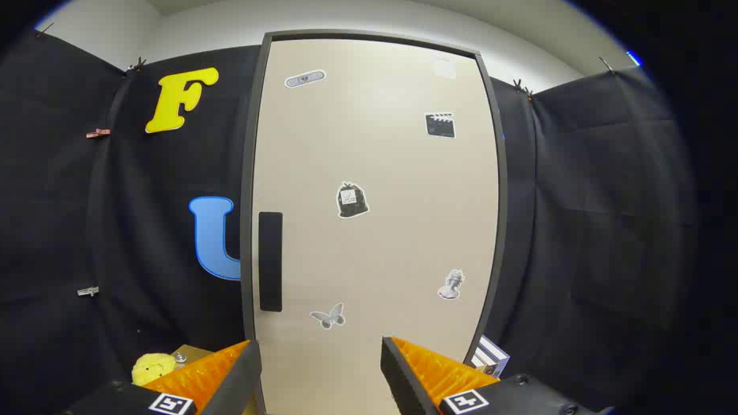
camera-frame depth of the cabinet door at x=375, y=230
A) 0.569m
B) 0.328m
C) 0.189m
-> B)
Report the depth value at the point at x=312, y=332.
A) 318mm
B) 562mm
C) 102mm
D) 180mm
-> A)
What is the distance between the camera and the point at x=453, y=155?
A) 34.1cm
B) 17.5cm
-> A)
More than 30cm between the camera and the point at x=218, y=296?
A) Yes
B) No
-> A)
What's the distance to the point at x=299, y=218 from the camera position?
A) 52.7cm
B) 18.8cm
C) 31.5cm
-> C)
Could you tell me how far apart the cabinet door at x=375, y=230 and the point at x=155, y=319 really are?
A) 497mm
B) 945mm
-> B)
